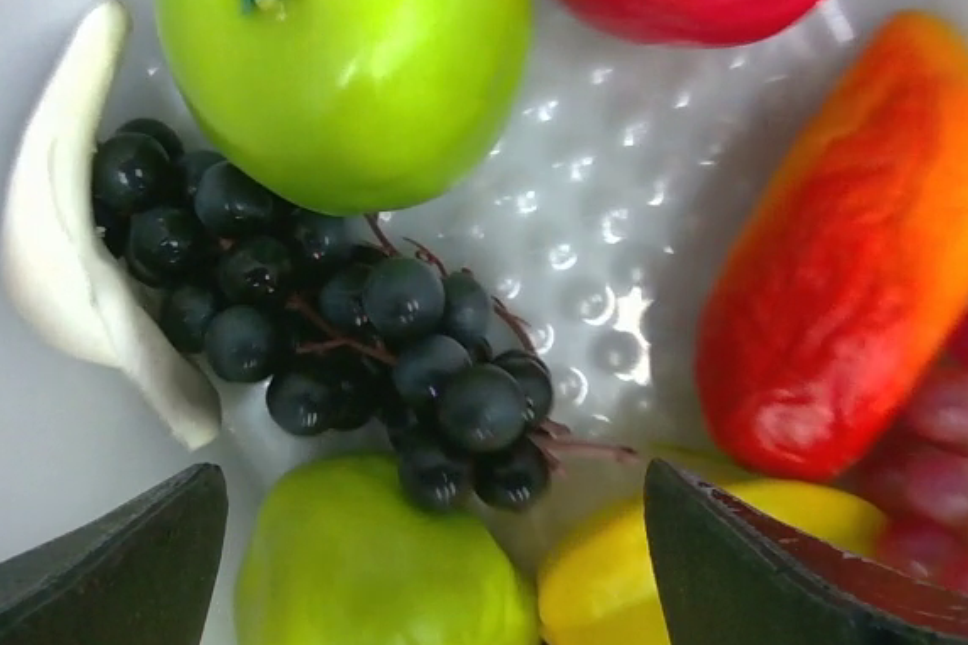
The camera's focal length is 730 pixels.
Would a rule saying the gripper must be to the right of the yellow fruit at (601,615), in the camera's view, be satisfied?

No.

If I drag the yellow fruit at (601,615) straight toward the green apple at (347,78), which way does it move in the image, left or right?

Left.

If the green apple at (347,78) tows the red apple at (711,14) behind it, which way is the pair heading in the image, right or left?

Left.

If I rotate the picture 90 degrees clockwise, is the gripper above or below the red apple at (711,14)?

Above.

